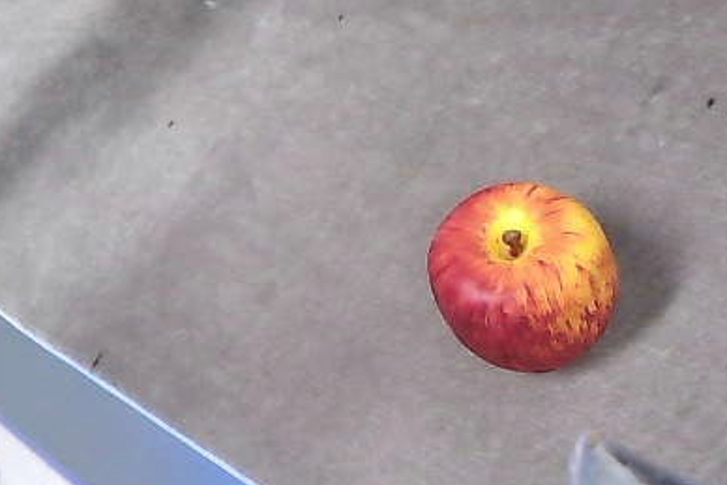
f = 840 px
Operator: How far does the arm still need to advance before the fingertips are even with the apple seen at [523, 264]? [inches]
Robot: 7.1 in
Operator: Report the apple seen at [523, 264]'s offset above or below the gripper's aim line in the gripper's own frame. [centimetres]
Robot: Down: 3.0 cm
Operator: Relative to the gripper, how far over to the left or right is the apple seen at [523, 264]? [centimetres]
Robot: Right: 8.7 cm
